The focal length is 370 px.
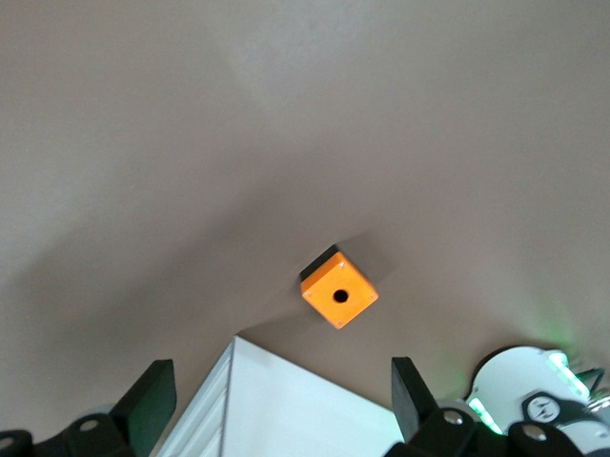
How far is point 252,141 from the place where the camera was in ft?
1.554

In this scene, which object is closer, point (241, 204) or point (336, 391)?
point (241, 204)

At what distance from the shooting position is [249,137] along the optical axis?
0.472 m

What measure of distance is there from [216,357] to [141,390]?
0.483 metres

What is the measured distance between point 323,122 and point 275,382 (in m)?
0.361

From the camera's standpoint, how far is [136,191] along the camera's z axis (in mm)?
482

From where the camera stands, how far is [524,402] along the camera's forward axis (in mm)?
546

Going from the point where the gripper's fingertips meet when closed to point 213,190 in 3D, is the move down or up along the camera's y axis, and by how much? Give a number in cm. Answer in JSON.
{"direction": "up", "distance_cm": 11.2}

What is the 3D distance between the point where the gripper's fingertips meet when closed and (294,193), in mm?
355

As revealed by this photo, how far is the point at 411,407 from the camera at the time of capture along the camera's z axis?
11.9 centimetres

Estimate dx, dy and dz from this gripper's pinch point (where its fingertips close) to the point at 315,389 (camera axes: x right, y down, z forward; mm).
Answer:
(22, 183, 394)

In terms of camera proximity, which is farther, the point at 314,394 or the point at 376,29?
the point at 314,394

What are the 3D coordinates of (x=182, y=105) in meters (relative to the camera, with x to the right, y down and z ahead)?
(-0.154, -0.154, 0.452)

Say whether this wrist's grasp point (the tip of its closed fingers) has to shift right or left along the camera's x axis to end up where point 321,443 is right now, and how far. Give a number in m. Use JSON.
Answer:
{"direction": "right", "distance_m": 0.029}

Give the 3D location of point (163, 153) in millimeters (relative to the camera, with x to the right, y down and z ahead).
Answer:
(-184, -97, 469)

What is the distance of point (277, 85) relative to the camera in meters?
0.454

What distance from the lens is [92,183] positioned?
0.473m

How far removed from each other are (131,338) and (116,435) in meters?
0.512

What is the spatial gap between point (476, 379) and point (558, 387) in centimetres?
11.8

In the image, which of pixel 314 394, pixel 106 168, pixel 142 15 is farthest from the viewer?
pixel 314 394

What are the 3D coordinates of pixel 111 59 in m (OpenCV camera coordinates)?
(-0.229, -0.200, 0.429)

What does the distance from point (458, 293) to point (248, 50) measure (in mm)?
462

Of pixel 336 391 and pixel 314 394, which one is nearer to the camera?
pixel 314 394

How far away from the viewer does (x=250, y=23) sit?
16.90 inches

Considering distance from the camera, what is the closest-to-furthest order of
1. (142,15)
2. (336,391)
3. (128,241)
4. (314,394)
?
(142,15)
(128,241)
(314,394)
(336,391)

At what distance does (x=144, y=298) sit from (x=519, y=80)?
1.953 feet

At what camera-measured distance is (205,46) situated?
1.421ft
